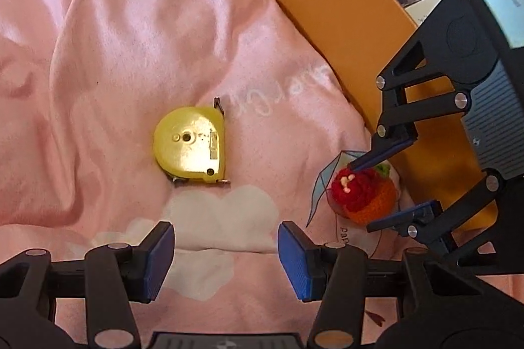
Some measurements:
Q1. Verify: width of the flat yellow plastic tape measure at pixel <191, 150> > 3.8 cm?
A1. Yes

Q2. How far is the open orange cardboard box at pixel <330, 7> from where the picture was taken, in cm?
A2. About 27.6 cm

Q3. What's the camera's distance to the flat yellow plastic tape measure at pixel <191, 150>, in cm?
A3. About 26.5 cm

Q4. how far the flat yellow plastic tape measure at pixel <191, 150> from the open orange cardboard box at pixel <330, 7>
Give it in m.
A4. About 0.150 m

